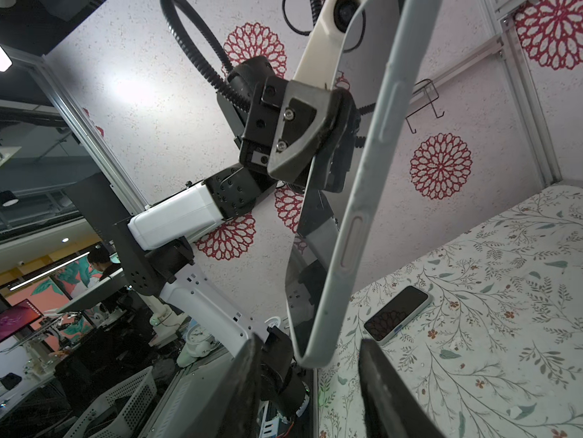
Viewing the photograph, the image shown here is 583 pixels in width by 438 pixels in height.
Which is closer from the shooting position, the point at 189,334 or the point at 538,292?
the point at 538,292

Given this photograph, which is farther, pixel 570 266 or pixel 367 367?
pixel 570 266

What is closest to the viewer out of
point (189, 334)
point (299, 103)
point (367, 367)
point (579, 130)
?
point (367, 367)

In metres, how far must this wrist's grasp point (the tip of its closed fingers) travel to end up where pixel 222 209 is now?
0.264

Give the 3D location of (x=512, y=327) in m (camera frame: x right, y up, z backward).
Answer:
(0.354, -0.162, -0.365)

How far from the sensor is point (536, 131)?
583mm

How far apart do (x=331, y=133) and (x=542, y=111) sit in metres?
0.770

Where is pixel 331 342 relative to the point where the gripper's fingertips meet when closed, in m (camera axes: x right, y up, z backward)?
(0.009, 0.000, -0.008)

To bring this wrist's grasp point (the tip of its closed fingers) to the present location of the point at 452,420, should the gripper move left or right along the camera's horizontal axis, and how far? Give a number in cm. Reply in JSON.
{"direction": "right", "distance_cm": 21.0}

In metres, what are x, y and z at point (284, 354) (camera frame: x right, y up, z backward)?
(-0.011, -0.225, -0.441)

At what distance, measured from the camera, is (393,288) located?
0.613 metres

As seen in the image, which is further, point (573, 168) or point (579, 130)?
point (573, 168)

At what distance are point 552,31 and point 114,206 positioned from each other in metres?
1.211

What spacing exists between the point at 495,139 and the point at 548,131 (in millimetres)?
114

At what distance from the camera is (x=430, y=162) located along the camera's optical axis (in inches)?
25.71

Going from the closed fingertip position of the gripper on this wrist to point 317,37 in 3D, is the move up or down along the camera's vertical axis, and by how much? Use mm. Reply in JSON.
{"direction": "up", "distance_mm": 175}

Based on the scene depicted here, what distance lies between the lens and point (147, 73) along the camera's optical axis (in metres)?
0.666

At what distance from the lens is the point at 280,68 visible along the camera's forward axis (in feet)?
2.063

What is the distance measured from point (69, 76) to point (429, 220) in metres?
1.055

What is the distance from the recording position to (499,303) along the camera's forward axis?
0.411m

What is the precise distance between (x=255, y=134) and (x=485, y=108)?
0.711 metres

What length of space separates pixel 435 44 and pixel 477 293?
557mm

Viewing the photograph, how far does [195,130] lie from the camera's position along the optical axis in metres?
0.692

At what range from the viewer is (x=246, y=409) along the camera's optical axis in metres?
0.071

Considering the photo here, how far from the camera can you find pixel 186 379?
0.864m

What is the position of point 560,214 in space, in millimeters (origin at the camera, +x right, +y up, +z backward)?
(585, 9, -484)

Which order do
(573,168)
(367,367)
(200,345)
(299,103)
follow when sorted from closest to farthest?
(367,367)
(299,103)
(573,168)
(200,345)
